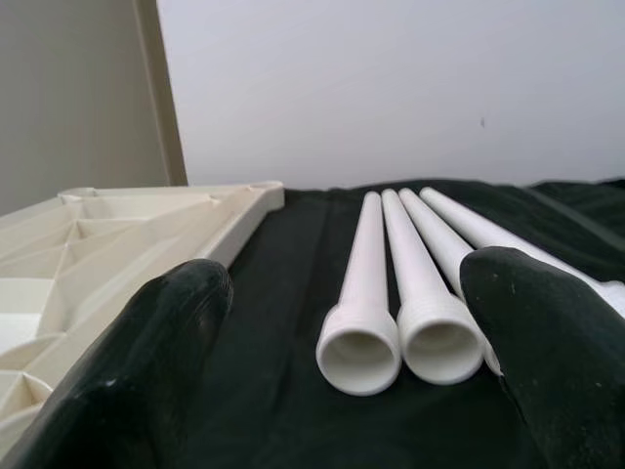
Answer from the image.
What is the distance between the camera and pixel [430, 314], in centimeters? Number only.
24.2
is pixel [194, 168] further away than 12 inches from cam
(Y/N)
Y
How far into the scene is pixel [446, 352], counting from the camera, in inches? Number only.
10.1
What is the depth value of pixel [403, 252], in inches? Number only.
13.9
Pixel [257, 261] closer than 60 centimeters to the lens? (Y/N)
Y
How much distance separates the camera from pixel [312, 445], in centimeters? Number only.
21.6
